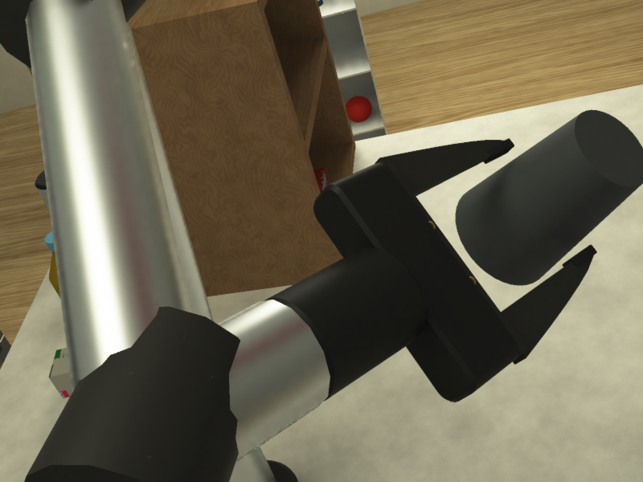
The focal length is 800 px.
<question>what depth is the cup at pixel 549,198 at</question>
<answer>~0.440 m</answer>
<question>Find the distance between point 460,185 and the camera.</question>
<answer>~1.105 m</answer>
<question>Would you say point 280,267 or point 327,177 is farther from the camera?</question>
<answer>point 327,177</answer>
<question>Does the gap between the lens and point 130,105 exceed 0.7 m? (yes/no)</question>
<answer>no</answer>
